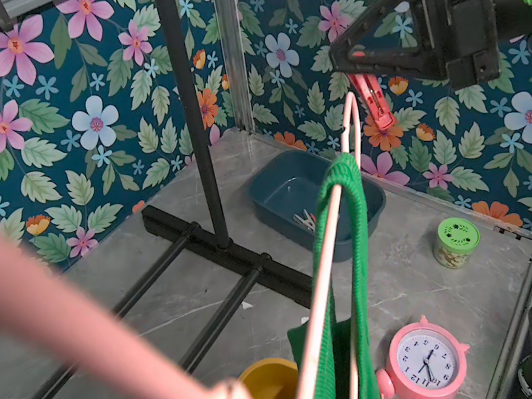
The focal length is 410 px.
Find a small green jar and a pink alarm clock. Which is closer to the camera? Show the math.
Small green jar: pixel (458, 237), depth ~ 68.8 cm
Pink alarm clock: pixel (426, 370), depth ~ 57.7 cm
Comparison: 57.7 < 68.8
Answer: pink alarm clock
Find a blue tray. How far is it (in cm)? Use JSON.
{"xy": [285, 186], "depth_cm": 85.8}
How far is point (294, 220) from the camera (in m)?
0.804
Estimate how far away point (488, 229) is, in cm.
77.4
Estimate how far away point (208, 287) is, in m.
0.712
